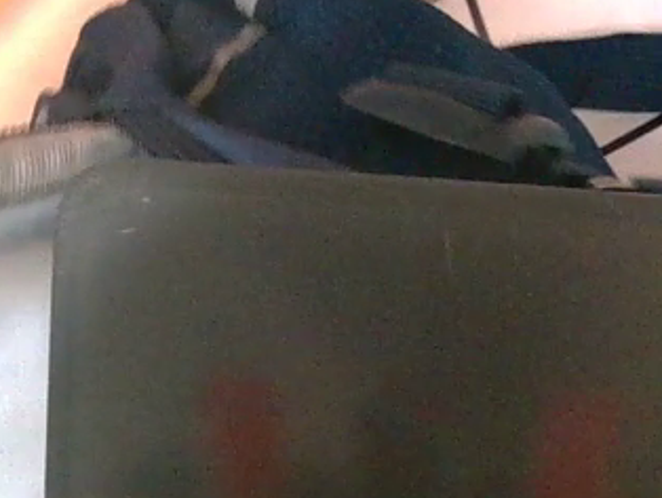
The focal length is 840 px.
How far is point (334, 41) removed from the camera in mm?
217

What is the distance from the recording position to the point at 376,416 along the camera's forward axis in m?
0.07

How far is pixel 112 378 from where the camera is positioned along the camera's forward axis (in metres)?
0.07

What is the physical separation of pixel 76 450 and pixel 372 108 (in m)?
0.14

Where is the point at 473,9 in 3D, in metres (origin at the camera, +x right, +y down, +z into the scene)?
(0.055, -0.091, 0.333)

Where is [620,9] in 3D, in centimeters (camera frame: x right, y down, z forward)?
(9.7, -7.9, 28.7)

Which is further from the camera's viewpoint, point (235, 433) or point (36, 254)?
point (36, 254)

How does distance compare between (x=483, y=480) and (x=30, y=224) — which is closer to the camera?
(x=483, y=480)

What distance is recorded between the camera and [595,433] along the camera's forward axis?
6.6 centimetres

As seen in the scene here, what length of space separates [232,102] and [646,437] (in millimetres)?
173

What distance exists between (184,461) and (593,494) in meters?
0.03

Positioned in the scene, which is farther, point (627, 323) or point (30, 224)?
point (30, 224)

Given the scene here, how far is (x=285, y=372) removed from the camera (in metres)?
0.07

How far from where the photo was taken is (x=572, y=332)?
0.07m

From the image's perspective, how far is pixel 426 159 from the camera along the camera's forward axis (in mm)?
202

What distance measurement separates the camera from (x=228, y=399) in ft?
0.22

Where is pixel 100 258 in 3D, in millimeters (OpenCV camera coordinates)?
(-19, 1, 69)

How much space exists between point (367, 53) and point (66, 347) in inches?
6.27

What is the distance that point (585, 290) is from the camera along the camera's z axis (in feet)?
0.22

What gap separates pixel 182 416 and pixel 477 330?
2.5 centimetres
